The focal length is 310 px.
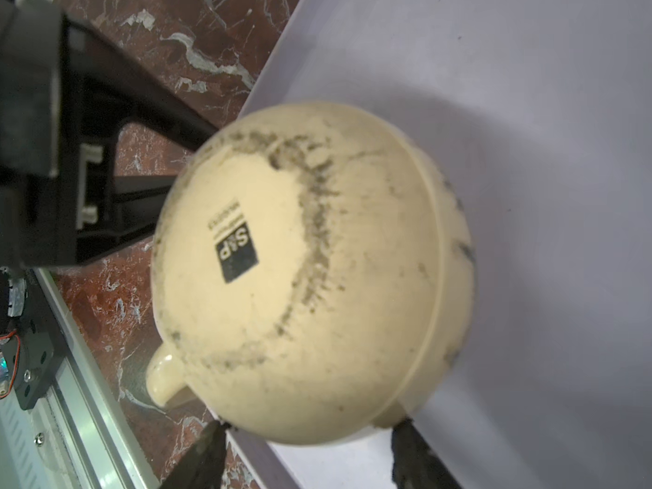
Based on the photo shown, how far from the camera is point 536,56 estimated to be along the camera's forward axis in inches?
5.34

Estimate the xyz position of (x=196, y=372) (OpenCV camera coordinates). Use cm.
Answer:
(-3.6, 3.3, 8.3)

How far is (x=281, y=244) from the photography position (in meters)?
0.075

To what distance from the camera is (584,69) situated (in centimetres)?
12.8

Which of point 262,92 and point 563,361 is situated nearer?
point 563,361

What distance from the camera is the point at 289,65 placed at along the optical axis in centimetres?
18.8

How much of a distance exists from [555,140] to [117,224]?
0.166 m

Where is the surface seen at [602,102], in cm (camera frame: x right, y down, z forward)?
(10.0, -4.8, 12.4)

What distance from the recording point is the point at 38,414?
24.8cm

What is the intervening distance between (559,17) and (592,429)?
14.4 centimetres

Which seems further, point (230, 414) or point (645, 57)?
point (645, 57)

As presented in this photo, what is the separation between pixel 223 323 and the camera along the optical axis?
0.254ft

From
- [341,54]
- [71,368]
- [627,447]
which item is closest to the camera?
[627,447]

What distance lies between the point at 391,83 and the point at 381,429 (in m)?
0.144

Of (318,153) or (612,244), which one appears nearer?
(318,153)

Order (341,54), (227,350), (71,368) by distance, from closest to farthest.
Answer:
(227,350) < (341,54) < (71,368)

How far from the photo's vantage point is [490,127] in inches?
5.45

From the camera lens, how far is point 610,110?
12.3cm

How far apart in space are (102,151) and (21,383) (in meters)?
0.296

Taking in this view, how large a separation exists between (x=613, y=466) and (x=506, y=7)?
0.546 feet

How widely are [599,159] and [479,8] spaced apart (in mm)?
80

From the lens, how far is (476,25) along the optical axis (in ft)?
0.485

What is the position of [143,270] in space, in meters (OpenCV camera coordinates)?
(-0.137, 0.019, 0.224)
